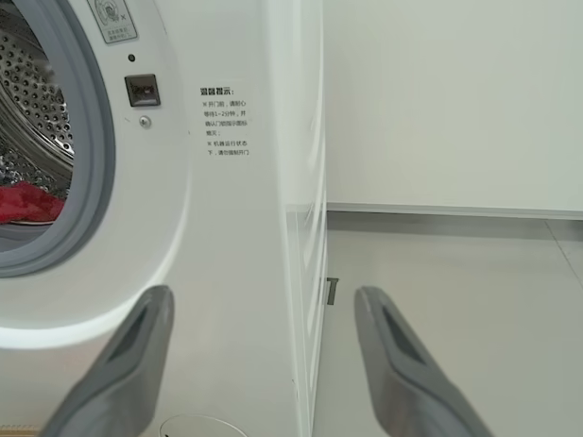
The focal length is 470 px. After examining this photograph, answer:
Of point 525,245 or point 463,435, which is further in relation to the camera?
point 525,245

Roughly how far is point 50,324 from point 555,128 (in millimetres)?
818

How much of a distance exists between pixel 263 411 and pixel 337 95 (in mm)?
585

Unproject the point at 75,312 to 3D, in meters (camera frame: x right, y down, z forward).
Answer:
(-0.201, 0.087, 0.408)

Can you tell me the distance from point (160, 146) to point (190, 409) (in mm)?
265

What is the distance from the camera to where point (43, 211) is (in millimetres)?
460

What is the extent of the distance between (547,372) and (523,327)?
0.089 meters

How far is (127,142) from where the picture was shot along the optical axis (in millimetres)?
321

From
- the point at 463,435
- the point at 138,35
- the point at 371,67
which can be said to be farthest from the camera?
the point at 371,67

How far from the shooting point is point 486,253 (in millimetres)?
906

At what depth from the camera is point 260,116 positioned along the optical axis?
0.938 ft

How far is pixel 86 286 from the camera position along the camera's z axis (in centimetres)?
39.3

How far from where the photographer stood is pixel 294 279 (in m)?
0.367

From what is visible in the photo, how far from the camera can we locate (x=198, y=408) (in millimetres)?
435

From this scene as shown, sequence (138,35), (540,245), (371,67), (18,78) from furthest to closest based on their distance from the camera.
1. (540,245)
2. (371,67)
3. (18,78)
4. (138,35)

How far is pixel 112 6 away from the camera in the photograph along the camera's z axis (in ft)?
0.911

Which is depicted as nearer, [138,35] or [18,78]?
[138,35]

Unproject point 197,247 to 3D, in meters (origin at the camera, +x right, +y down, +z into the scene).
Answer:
(-0.070, 0.022, 0.337)

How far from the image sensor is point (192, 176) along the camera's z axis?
0.311m

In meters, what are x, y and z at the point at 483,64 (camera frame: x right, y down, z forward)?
(0.302, -0.243, 0.786)

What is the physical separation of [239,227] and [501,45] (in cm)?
63.1

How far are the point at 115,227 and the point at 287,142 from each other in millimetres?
155

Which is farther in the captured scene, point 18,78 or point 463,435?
point 18,78
